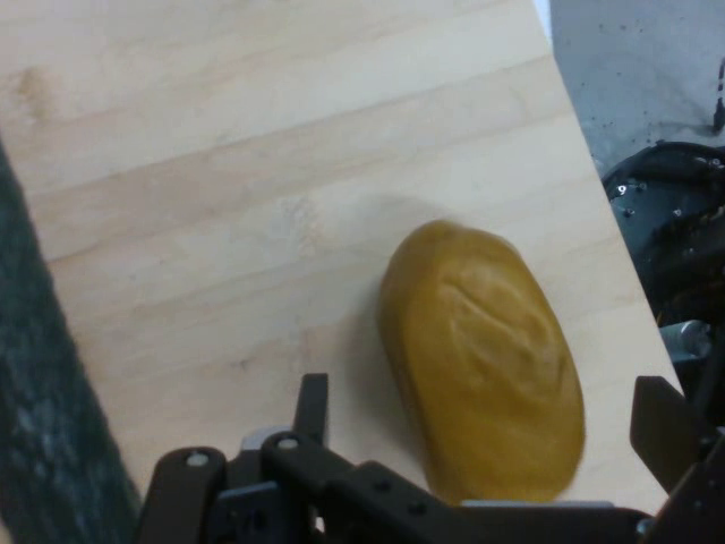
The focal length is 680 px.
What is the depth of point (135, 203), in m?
0.23
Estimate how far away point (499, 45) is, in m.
0.25
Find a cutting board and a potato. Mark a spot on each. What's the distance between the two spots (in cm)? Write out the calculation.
Cutting board: at (228, 161), depth ≈ 23.9 cm
Potato: at (477, 348), depth ≈ 18.9 cm
Difference across the image ≈ 9.8 cm
Depth difference = 23.9 - 18.9 = 5.0 cm
Straight-line distance = √(difference across the image² + depth difference²) = √(9.8² + 5.0²) = 11.0 cm
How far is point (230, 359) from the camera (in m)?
0.23
